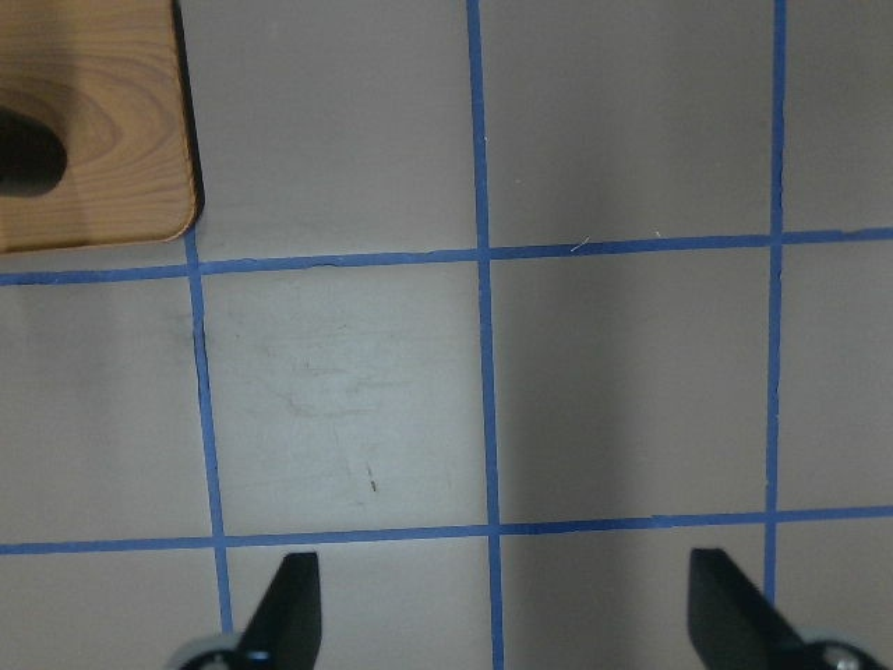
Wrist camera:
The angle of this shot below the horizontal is 83 deg.
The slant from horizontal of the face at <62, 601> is 0 deg.
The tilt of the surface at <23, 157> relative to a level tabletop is 82 deg.
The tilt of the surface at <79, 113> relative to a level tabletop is 1 deg.
